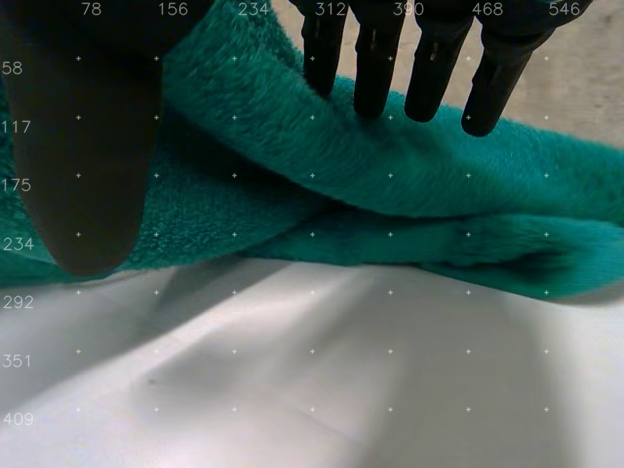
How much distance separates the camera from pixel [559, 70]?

I'd estimate 0.488 m.

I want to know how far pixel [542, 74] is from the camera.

I'd say 0.500 m.

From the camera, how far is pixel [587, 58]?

I'd say 0.469 m.

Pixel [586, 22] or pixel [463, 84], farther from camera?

The more distant is pixel [463, 84].

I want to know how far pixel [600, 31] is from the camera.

0.454 m, roughly.

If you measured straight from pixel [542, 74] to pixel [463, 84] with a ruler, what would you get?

About 0.100 m, straight-line.

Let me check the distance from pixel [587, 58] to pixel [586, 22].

That's roughly 0.041 m.

